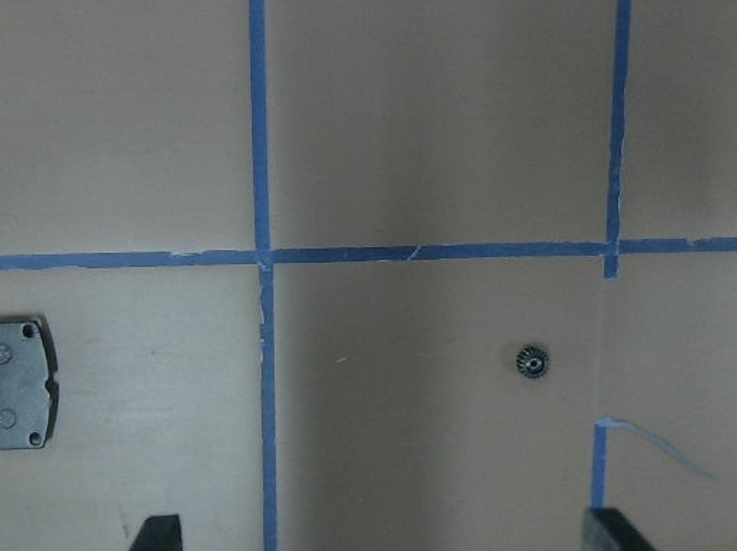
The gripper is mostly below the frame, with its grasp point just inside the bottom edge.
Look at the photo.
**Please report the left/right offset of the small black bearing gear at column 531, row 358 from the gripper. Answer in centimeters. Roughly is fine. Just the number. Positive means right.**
+13

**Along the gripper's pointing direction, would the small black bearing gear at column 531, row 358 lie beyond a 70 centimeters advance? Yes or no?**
no

